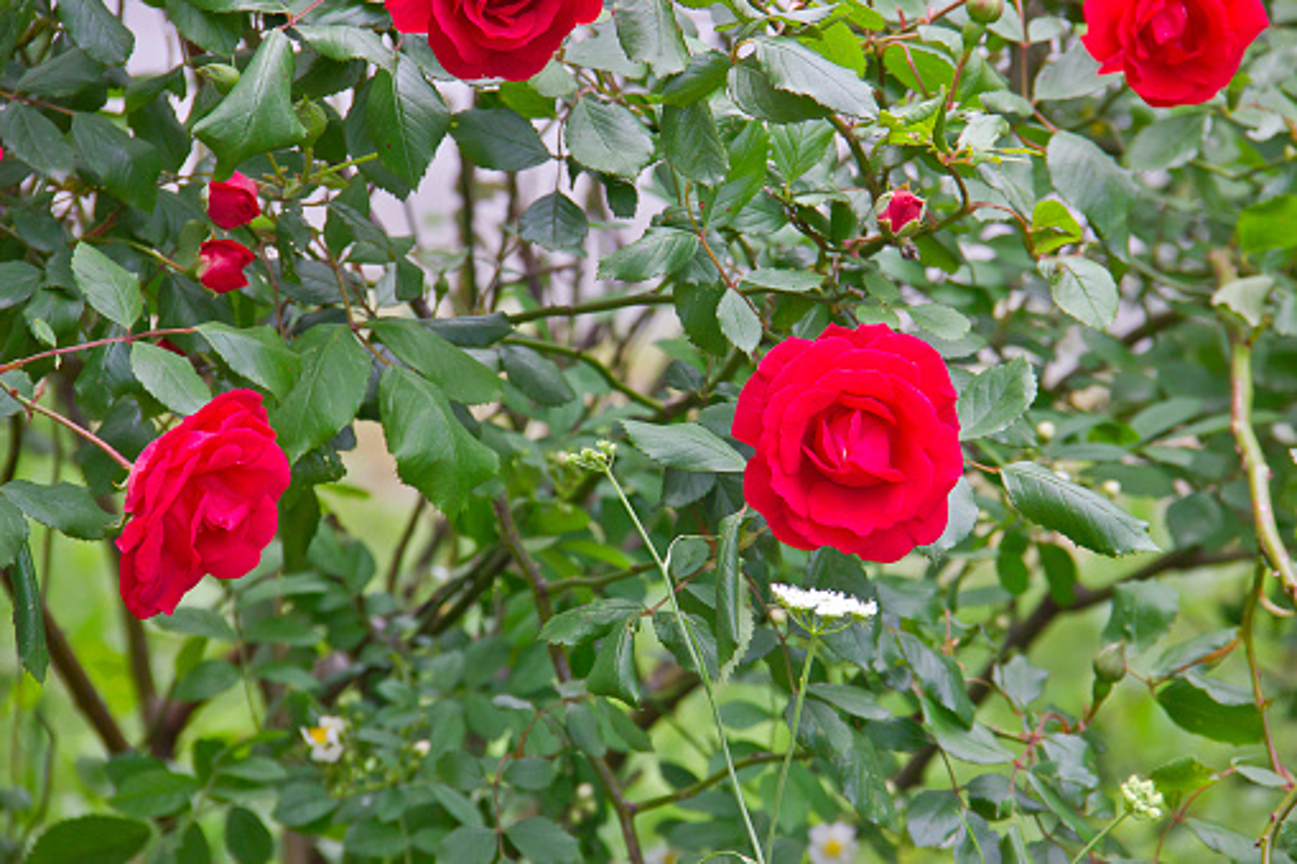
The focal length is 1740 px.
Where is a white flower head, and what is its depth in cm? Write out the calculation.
Position in the image: (824, 602)
Edges: (770, 590), (877, 612)
Size in the image = √((877 − 770)² + (612 − 590)²) = 109 px
True size ≈ 3.8 cm
Depth = focal length × true size / size in the image = 1740 × 3.8 / 109 = 60.7 cm
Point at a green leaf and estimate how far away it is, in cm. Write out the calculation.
Position in the image: (1074, 511)
Edges: (1000, 475), (1155, 549)
Size in the image = √((1155 − 1000)² + (549 − 475)²) = 172 px
True size ≈ 6.4 cm
Depth = focal length × true size / size in the image = 1740 × 6.4 / 172 = 64.7 cm
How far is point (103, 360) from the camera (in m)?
0.666
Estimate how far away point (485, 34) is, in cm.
60.3
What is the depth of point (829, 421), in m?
0.606
